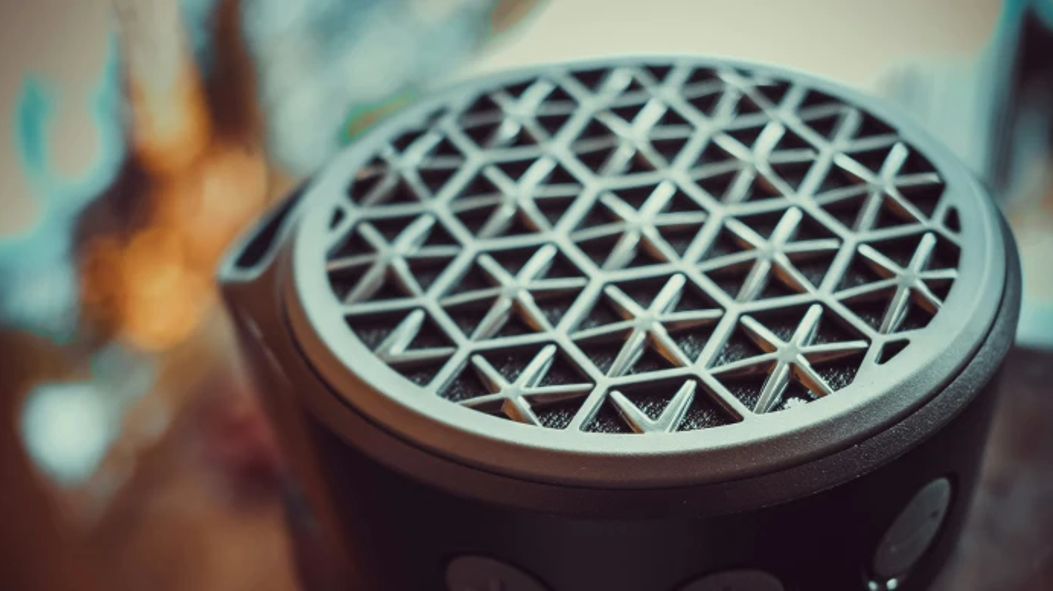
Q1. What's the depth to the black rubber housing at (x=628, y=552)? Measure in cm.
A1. about 17.4 cm

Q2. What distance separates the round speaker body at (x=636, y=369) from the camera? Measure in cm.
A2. about 18.7 cm

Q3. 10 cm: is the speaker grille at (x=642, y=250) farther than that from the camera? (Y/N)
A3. Y

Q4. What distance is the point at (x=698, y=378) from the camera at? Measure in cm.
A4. about 18.2 cm

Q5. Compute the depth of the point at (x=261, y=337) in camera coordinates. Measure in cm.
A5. about 19.8 cm

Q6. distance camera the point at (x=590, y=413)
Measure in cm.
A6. about 18.0 cm

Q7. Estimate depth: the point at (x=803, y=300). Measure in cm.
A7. about 19.0 cm

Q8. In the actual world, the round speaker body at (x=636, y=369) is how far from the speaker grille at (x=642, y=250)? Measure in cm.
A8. about 2.1 cm

